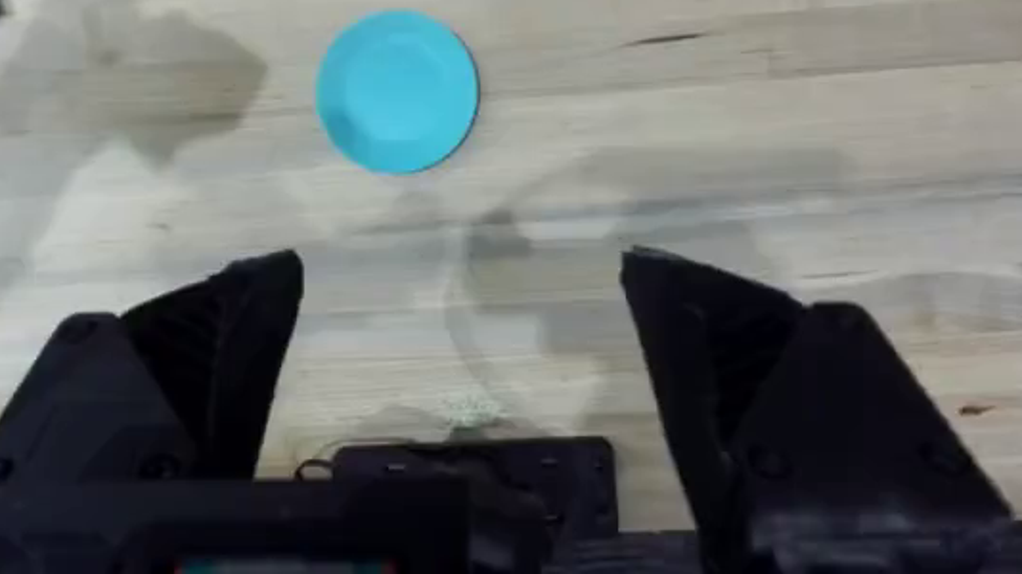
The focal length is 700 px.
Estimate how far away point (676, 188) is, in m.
0.49
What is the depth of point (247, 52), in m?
0.51
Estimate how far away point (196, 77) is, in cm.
51.3
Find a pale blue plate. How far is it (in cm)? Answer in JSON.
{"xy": [397, 98], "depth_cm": 49.6}
